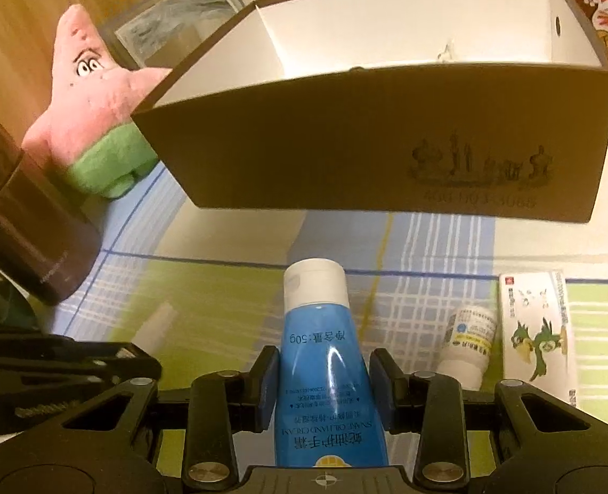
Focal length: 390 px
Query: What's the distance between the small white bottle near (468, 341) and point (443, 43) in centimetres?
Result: 34.8 centimeters
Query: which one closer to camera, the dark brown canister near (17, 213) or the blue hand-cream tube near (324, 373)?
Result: the blue hand-cream tube
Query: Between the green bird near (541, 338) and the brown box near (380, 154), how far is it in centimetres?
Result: 14.7 centimeters
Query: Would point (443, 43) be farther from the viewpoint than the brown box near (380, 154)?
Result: yes
